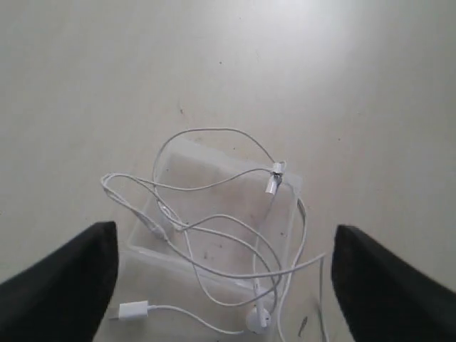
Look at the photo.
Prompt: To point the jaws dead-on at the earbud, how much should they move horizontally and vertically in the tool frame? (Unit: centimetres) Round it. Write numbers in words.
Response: Two centimetres to the right / twelve centimetres down.

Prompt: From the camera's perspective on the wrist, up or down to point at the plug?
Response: Down.

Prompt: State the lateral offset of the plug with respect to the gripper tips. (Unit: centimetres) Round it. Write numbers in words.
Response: Six centimetres to the left.

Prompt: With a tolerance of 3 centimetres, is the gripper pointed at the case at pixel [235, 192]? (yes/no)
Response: No.

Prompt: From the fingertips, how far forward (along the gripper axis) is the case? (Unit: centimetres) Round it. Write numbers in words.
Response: Fifteen centimetres.

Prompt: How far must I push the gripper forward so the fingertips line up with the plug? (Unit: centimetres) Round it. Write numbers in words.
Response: Eight centimetres.

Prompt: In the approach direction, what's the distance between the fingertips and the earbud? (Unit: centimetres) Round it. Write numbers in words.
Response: Eight centimetres.

